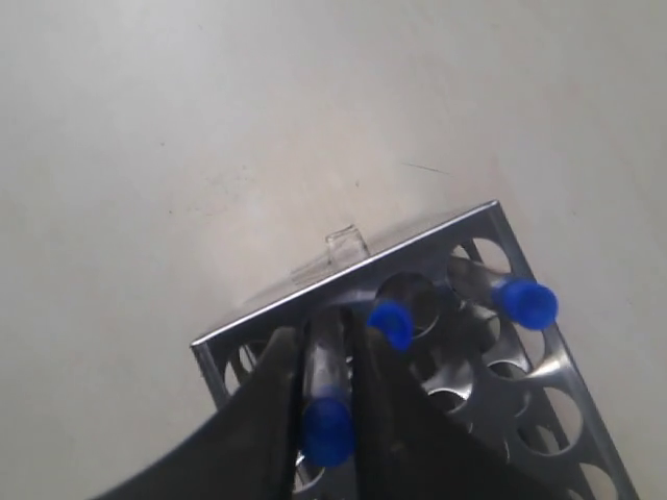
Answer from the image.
Measured from the camera, the rack at (344, 273) is 6 inches away.
The spot at (616, 300) lies at roughly 10 inches from the camera.
The distance from the camera to the spot at (570, 61) is 10 inches.
In this image, the depth of the spot at (659, 351) is roughly 10 inches.
Looking through the camera, the spot at (288, 332) is about 4 inches away.
Along the camera's viewing axis, the spot at (63, 68) is 10 inches out.
The spot at (162, 364) appears at a camera distance of 10 inches.
